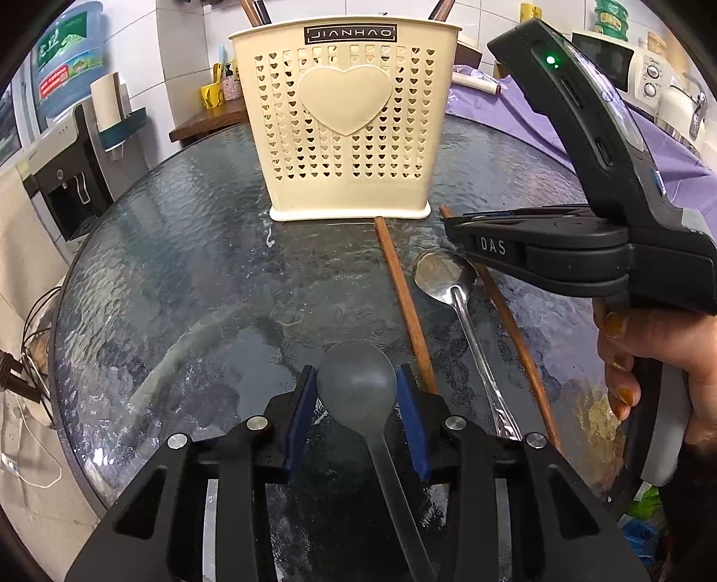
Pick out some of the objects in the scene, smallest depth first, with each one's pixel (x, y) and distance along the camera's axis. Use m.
metal spoon: [356, 383], 0.118 m
brown wooden chopstick: [426, 373], 0.128 m
cream plastic basket: [346, 113], 0.144 m
yellow cup: [212, 95], 0.722 m

